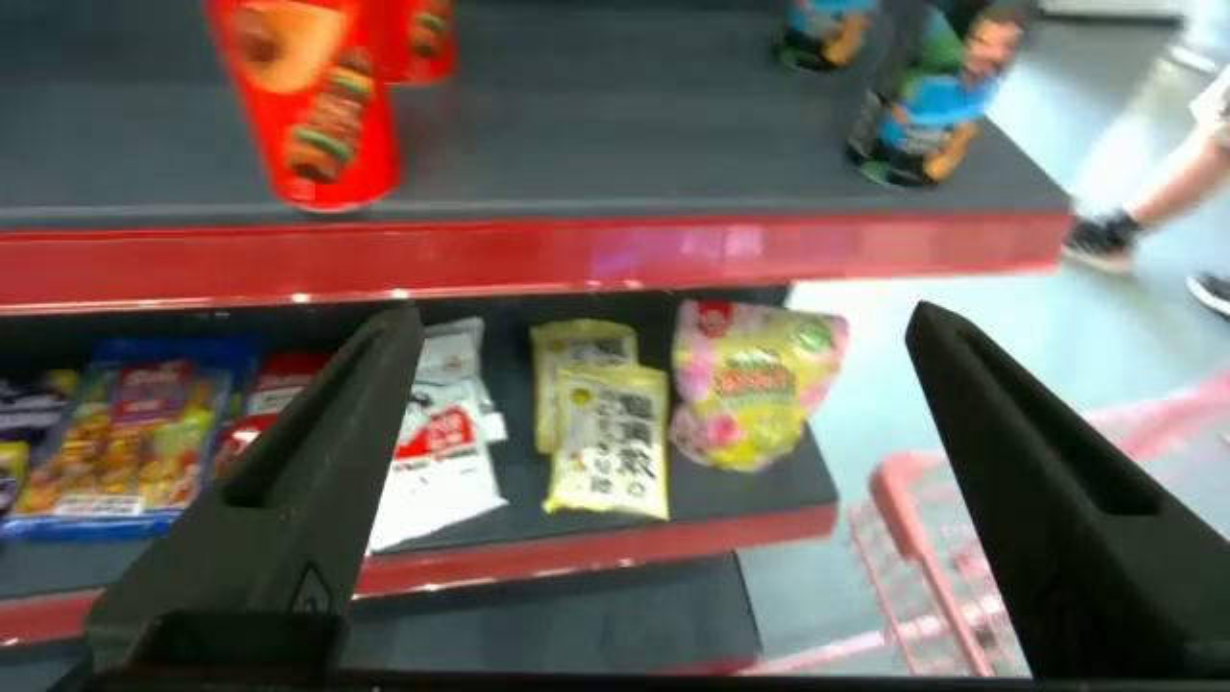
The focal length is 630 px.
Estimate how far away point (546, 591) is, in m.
0.998
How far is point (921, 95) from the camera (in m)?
0.355
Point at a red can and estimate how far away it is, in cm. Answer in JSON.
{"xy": [300, 49], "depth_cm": 25.9}
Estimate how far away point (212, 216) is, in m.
0.312
